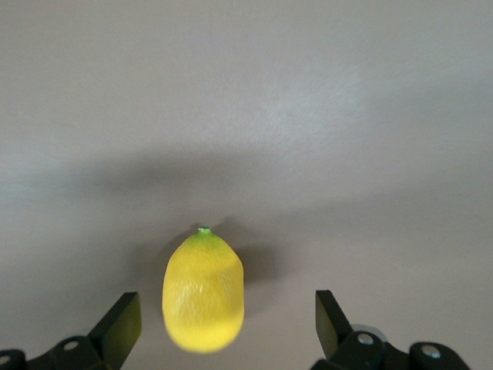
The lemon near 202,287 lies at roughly 197 mm from the camera.
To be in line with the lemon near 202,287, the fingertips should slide 19 mm left.
